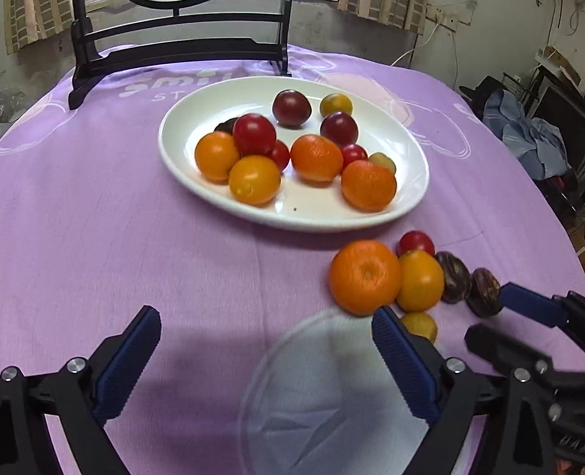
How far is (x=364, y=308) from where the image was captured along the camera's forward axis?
152 mm

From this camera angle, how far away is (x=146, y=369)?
125 millimetres

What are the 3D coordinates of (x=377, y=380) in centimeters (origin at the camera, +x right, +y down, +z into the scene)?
(5.4, 8.7, 14.4)

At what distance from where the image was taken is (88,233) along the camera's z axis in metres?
0.166

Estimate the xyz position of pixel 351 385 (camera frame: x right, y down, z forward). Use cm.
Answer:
(3.7, 8.7, 14.1)

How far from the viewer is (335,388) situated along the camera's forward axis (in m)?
0.139

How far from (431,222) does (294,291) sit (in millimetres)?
154

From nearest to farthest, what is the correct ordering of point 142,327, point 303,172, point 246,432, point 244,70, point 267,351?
1. point 142,327
2. point 246,432
3. point 267,351
4. point 303,172
5. point 244,70

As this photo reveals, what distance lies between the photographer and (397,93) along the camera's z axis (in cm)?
40.2

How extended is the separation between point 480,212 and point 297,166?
0.221 meters

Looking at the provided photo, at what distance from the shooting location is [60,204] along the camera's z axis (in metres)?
0.174

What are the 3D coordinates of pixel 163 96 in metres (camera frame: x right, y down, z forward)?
(-0.167, -0.188, 0.293)

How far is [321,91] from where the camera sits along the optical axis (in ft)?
1.029

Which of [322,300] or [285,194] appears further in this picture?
[285,194]

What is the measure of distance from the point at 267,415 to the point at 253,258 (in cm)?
10.2

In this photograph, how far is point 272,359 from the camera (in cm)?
14.4

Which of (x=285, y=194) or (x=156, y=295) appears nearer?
(x=156, y=295)

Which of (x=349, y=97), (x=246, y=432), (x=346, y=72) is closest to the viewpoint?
(x=246, y=432)

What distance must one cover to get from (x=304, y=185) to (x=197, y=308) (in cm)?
13.0

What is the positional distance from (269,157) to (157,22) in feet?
1.095

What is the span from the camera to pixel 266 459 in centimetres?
10.7

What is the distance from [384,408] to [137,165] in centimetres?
27.8
